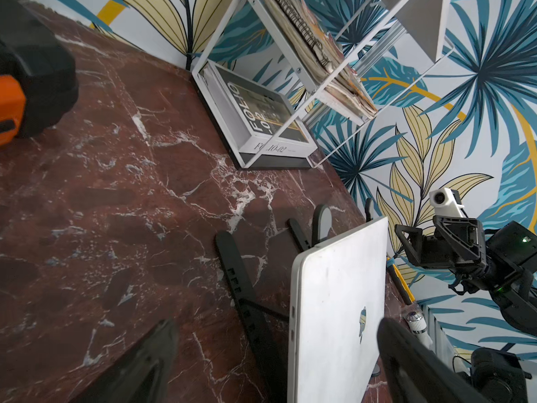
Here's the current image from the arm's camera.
Which way, and how far, should the hand shift sideways to be centered on the laptop lid seen at (338, 271)? A rough figure will do. Tell me briefly.
Answer:
Looks like 0.05 m to the right.
How much farther forward along the gripper's axis is the laptop lid seen at (338, 271) than the fingertips? A rough figure will do. Tell me briefly.
Answer:
Estimated 0.09 m.
